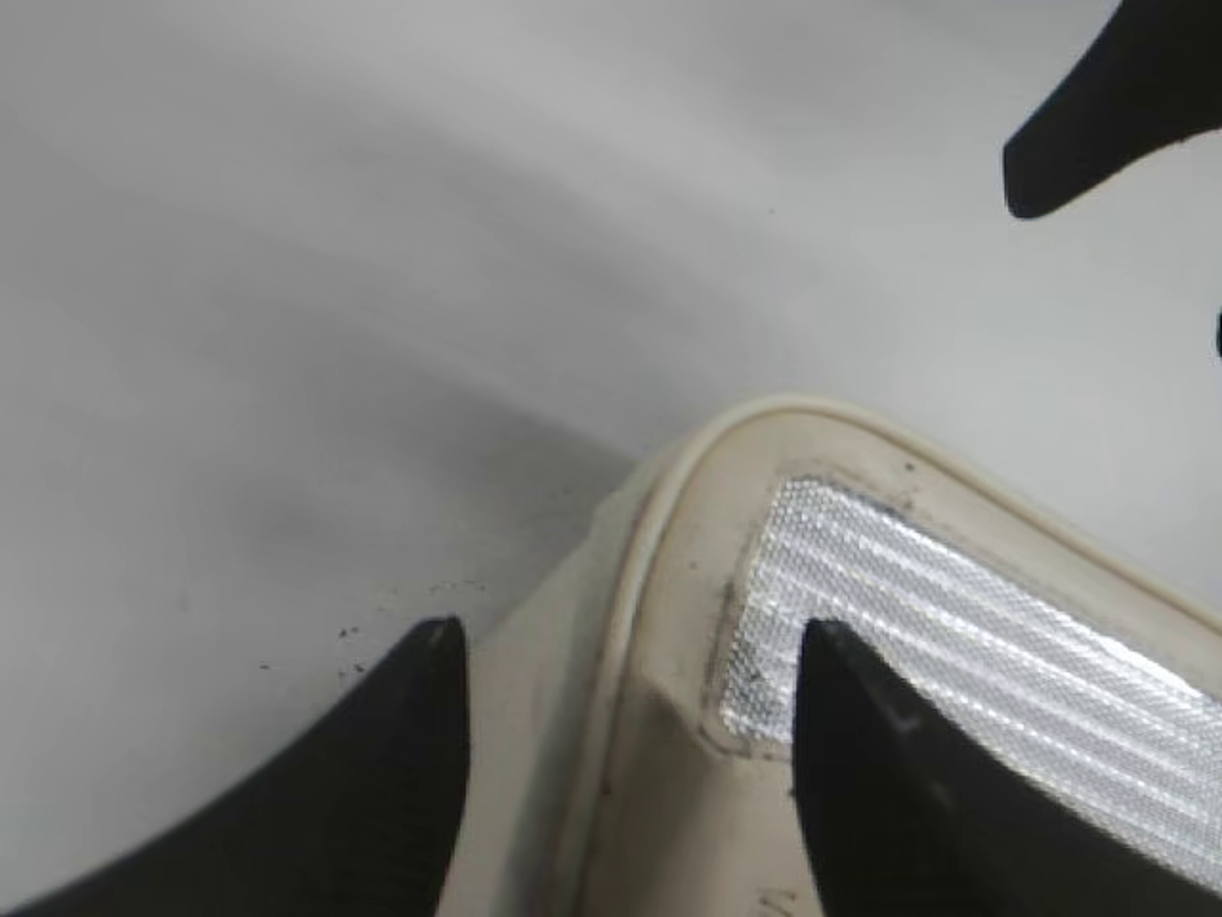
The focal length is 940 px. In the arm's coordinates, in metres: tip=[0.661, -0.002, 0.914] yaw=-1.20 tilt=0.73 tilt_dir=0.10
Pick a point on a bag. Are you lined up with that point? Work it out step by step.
Bag: at (669, 554)
Going straight down, the gripper lands at: (606, 709)
Error right in the picture ≈ 0.011 m
Error up in the picture ≈ 0.023 m
Picture right, in the arm's axes = (cos(yaw), sin(yaw)) = (cos(-1.20), sin(-1.20)) = (0.362, -0.932)
Picture up, in the arm's axes = (-sin(yaw), cos(yaw)) = (0.932, 0.362)
Move = error right * picture right + error up * picture up = 0.011 * (0.362, -0.932) + 0.023 * (0.932, 0.362) = (0.025, -0.002) m
New position = tip + move = (0.661, -0.002) + (0.025, -0.002) = (0.686, -0.004) m
Distance to move = sqrt(0.025^2 + (-0.002)^2) = 0.025 m
Lined up (within 0.02 m)? 0.025 >= 0.02, so no
